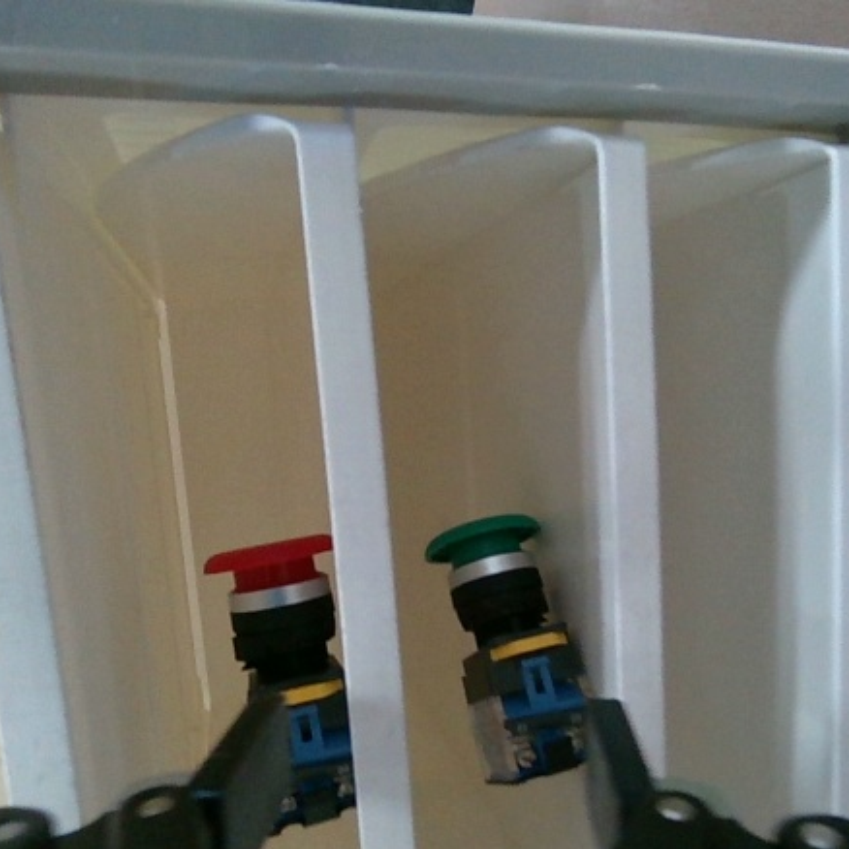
Q: In image terms, which way, left or right, should the gripper shift to go from the green-capped button seen at x=491, y=603 over to the red-capped button seen at x=272, y=615?
A. right
B. left
A: B.
Q: Should a rope on the red-capped button seen at x=272, y=615 be pulled leftwards to centre it in the frame?
A. yes
B. no
A: B.
